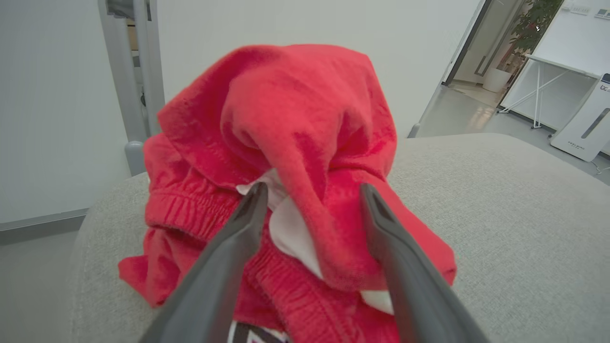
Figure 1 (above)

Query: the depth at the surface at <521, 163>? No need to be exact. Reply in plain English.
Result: The camera is 441mm from the surface at <521, 163>.
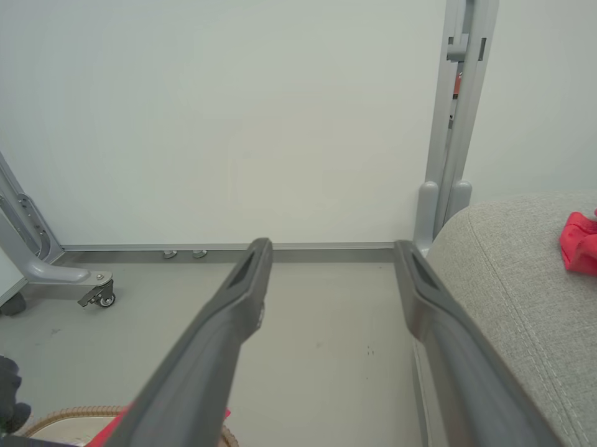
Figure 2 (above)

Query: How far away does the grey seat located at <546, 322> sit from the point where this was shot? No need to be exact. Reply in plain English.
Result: Around 200mm.
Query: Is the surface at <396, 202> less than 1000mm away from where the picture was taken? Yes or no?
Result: Yes.
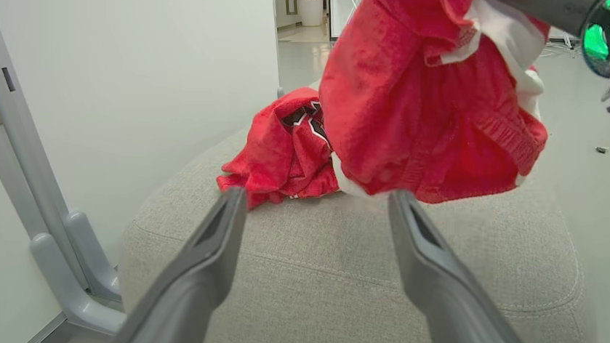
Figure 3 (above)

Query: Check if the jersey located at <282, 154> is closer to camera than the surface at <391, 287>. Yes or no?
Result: No.
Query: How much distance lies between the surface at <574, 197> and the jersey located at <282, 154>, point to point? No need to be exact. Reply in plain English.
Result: approx 1012mm
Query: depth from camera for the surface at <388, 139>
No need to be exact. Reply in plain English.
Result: 224mm from the camera.
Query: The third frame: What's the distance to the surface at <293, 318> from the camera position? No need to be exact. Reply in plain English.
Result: About 338mm.
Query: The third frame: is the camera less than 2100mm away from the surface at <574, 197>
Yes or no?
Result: Yes.
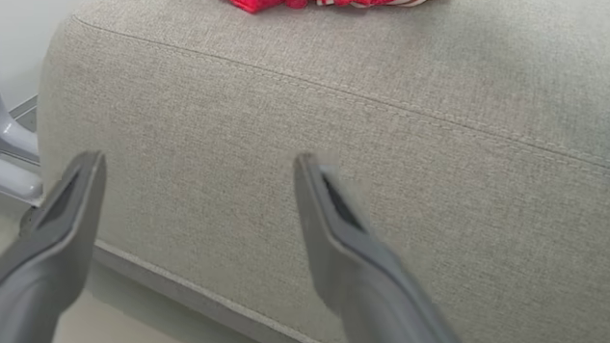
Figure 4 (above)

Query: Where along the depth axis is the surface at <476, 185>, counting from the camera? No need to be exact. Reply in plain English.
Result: The surface at <476, 185> sits about 306mm away.
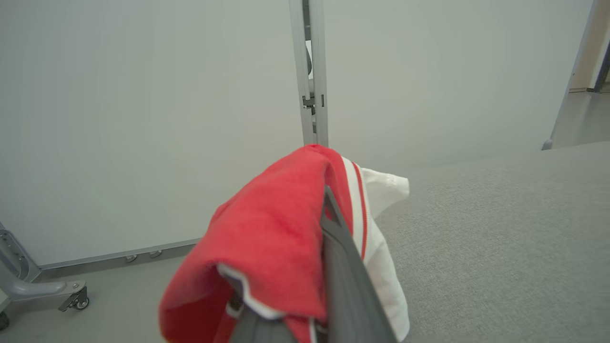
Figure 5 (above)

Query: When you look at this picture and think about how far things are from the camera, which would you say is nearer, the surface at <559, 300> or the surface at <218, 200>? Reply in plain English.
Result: Closer: the surface at <559, 300>
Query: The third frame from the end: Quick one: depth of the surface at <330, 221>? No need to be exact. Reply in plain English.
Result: 373mm, roughly.
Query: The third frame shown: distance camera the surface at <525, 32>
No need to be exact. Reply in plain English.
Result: I'd estimate 192mm.
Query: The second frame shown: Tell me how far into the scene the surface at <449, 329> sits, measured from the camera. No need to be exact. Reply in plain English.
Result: About 71mm from the camera.
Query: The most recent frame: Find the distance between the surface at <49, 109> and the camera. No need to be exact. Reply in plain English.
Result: The camera is 534mm from the surface at <49, 109>.
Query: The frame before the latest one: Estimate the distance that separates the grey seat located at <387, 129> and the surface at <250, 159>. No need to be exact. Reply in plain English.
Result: About 89mm, straight-line.
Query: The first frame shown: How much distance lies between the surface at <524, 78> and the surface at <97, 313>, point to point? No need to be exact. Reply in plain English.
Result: Straight line: 3469mm.
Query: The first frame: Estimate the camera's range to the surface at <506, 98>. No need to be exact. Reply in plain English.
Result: Roughly 2557mm from the viewpoint.
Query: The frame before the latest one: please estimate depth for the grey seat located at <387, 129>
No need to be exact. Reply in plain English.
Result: Around 312mm.
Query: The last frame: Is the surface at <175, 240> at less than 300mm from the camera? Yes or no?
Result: No.
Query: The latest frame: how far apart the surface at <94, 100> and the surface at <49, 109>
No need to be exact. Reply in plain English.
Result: My estimate is 110mm.
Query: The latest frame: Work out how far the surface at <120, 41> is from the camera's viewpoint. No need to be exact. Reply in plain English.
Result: Approximately 513mm.
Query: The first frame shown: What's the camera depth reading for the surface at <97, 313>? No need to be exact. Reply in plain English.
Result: The depth is 142mm.
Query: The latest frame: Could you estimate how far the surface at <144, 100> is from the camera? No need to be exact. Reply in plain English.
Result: About 574mm.
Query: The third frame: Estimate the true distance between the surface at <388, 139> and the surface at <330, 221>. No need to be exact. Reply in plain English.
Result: Roughly 168mm.
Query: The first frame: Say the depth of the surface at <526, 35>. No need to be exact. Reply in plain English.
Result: Looks like 2966mm.
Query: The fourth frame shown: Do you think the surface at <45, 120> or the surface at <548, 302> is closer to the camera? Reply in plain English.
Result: That's the surface at <548, 302>.
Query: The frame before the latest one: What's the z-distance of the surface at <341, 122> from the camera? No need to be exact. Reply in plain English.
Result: Somewhere near 314mm.
